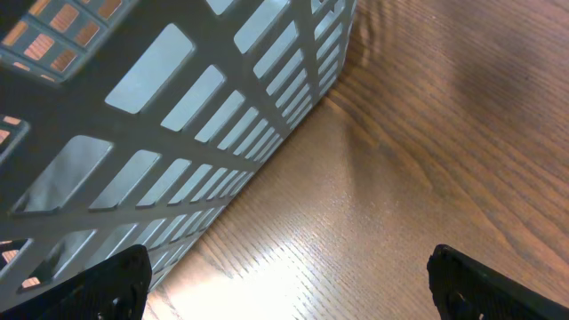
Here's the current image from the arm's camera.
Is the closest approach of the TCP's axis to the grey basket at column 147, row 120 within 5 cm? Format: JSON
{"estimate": false}

